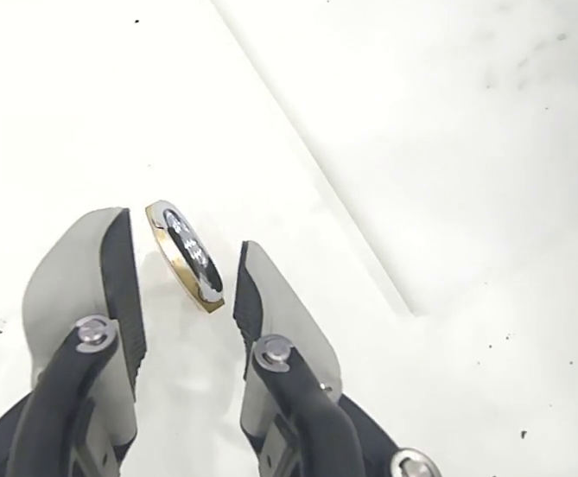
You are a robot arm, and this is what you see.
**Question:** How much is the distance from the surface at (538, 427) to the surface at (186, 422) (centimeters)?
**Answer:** 16.2cm.

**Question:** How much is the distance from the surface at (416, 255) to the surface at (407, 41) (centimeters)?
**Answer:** 10.1cm.

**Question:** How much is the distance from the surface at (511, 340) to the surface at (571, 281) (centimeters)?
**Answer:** 4.3cm.

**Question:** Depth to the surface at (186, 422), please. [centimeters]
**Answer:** 16.6cm.

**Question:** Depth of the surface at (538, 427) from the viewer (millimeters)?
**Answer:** 209mm.

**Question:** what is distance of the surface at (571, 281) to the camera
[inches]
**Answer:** 8.7in.

